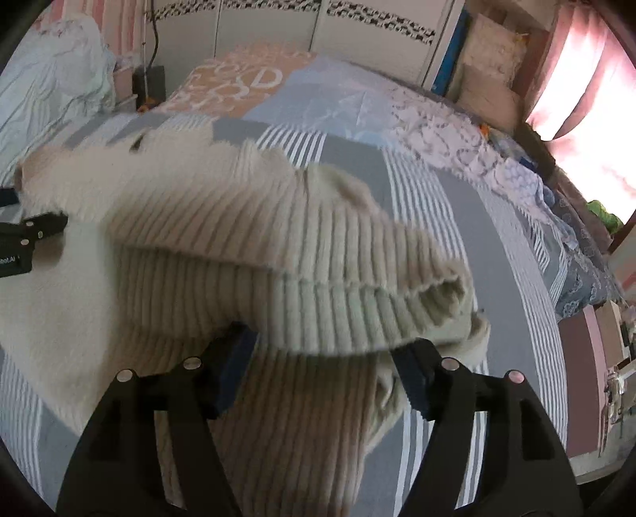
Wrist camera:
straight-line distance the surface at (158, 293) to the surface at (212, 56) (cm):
258.9
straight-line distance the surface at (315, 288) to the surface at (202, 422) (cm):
6.6
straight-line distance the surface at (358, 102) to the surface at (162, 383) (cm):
97.5
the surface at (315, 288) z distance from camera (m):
0.098
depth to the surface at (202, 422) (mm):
47
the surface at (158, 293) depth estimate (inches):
4.0
